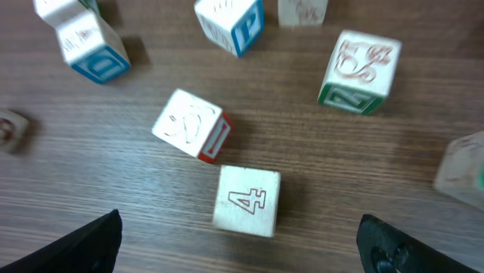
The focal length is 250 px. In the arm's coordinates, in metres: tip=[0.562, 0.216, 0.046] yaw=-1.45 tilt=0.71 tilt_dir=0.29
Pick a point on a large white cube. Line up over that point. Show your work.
Large white cube: at (94, 55)
Where the gripper would land: (245, 222)
Gap right in the image ≈ -0.100 m
Gap up in the image ≈ 0.101 m
Image right, in the arm's axes = (cos(yaw), sin(yaw)) = (cos(-1.45), sin(-1.45)) = (0.121, -0.993)
Image up, in the arm's axes = (-sin(yaw), cos(yaw)) = (0.993, 0.121)
Move = gap right × image right + gap up × image up = -0.100 × (0.121, -0.993) + 0.101 × (0.993, 0.121) = (0.088, 0.112) m
Goal = tip + move = (0.562, 0.216) + (0.088, 0.112) = (0.650, 0.328) m
Length of the move = √(0.088² + 0.112²) = 0.142 m
Lined up before the move (within 0.02 m)? 0.142 ≥ 0.02, so no
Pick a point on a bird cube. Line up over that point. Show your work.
Bird cube: at (364, 61)
Where the gripper would land: (245, 222)
Gap right in the image ≈ 0.061 m
Gap up in the image ≈ 0.078 m
Image right, in the arm's axes = (cos(yaw), sin(yaw)) = (cos(-1.45), sin(-1.45)) = (0.121, -0.993)
Image up, in the arm's axes = (-sin(yaw), cos(yaw)) = (0.993, 0.121)
Move = gap right × image right + gap up × image up = 0.061 × (0.121, -0.993) + 0.078 × (0.993, 0.121) = (0.085, -0.051) m
Goal = tip + move = (0.562, 0.216) + (0.085, -0.051) = (0.647, 0.165) m
Length of the move = √(0.085² + (-0.051)²) = 0.099 m
Lined up before the move (within 0.02 m)? 0.099 ≥ 0.02, so no
